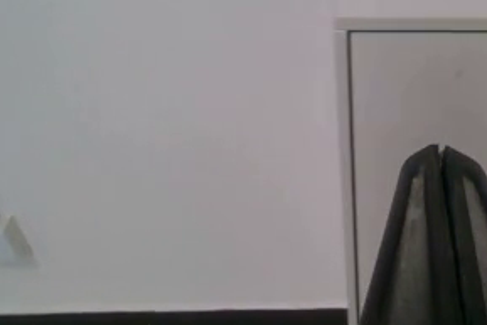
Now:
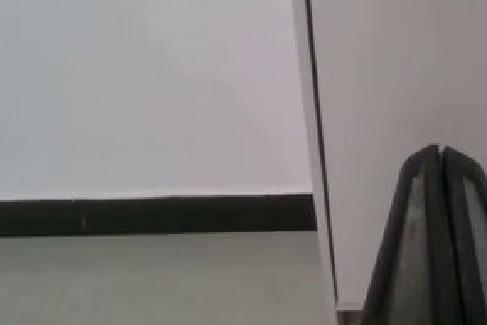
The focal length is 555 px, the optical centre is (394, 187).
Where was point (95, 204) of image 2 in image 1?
[161, 314]
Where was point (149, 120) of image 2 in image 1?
[210, 259]
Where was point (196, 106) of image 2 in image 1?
[249, 251]
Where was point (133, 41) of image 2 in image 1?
[204, 210]
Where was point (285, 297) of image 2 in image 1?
out of view
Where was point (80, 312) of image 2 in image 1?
out of view
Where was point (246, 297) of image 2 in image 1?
out of view
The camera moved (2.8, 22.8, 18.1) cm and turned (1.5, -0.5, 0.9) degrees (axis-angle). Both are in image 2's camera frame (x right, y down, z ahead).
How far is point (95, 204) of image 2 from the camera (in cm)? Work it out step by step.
Same point in image 1: (161, 314)
Lens distortion: small
With the camera's turn undone = (161, 314) rotated by (-1.5, 0.5, -0.9) degrees = (167, 333)
Disparity in y = 333 - 204 = 129 px
Pixels from centre = 333 - 187 = 146 px
Depth = (focal length * move down - pixels from centre * move ahead) / disparity = (555 * 22.8 - 146 * 18.1) / 129 = (12654 - 2642.6) / 129 = 10011.4 / 129 = 77.6 cm
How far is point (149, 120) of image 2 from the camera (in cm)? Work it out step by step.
Same point in image 1: (210, 259)
Lens distortion: small
With the camera's turn undone = (210, 259) rotated by (-1.5, 0.5, -0.9) degrees = (216, 276)
Disparity in y = 276 - 120 = 156 px
Pixels from centre = 276 - 187 = 89 px
Depth = (focal length * move down - pixels from centre * move ahead) / disparity = (555 * 22.8 - 89 * 18.1) / 156 = (12654 - 1610.9) / 156 = 11043.1 / 156 = 70.8 cm
